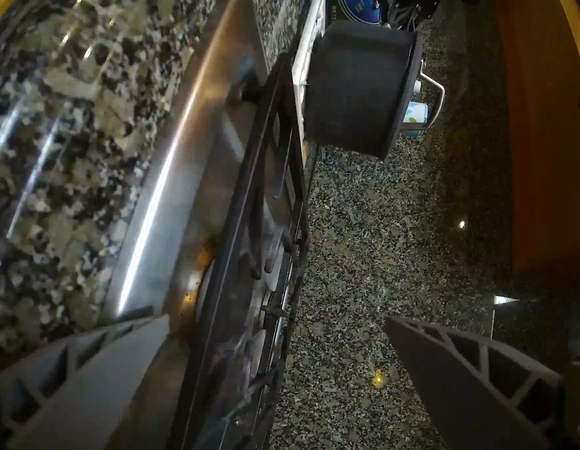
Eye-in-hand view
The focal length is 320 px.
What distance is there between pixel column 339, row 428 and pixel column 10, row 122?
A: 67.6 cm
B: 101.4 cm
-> A
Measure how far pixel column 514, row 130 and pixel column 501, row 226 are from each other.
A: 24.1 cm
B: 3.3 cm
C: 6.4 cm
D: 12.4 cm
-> A
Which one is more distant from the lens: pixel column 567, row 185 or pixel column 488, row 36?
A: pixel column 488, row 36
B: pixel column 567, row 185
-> A
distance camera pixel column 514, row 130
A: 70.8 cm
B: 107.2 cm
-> A
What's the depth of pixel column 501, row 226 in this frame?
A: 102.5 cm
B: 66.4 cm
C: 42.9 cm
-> B
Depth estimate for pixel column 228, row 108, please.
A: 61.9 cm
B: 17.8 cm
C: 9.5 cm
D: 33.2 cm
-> B
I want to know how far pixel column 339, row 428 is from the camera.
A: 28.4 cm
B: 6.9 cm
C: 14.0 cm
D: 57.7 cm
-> D
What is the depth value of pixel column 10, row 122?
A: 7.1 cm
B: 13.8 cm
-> A
